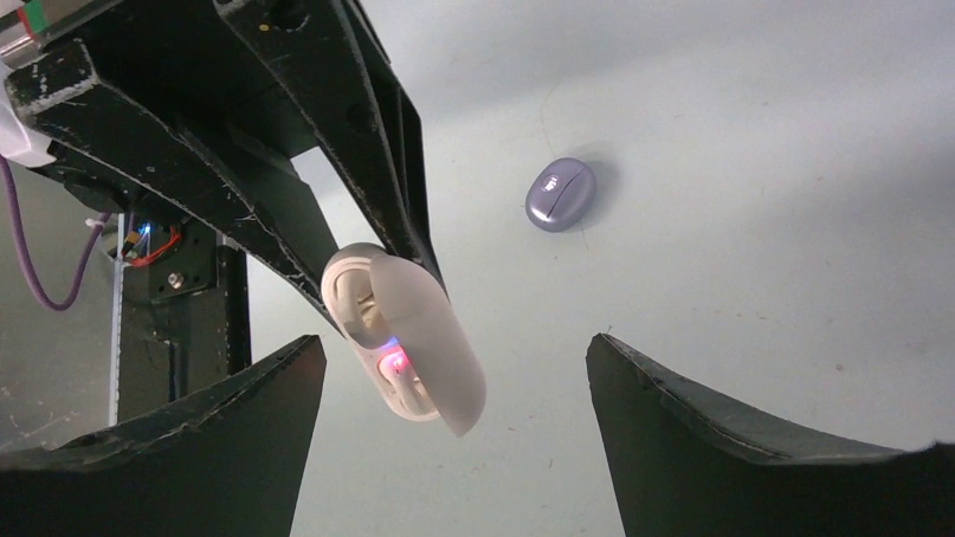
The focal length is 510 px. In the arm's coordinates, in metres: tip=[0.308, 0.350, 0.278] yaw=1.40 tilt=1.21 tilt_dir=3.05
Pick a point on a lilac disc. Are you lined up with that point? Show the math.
Lilac disc: at (560, 193)
Where the gripper would land if it went straight down: (455, 344)
Offset right in the image ≈ 0.037 m
Offset up in the image ≈ 0.167 m
Image right, in the arm's axes = (cos(yaw), sin(yaw)) = (cos(1.40), sin(1.40)) = (0.170, 0.985)
Image up, in the arm's axes = (-sin(yaw), cos(yaw)) = (-0.985, 0.170)
Move = offset right × image right + offset up × image up = 0.037 × (0.170, 0.985) + 0.167 × (-0.985, 0.170) = (-0.158, 0.065) m
Target = tip + move = (0.308, 0.350) + (-0.158, 0.065) = (0.150, 0.415) m
Distance to move = √((-0.158)² + 0.065²) = 0.171 m
Lined up (within 0.02 m)? 0.171 ≥ 0.02, so no
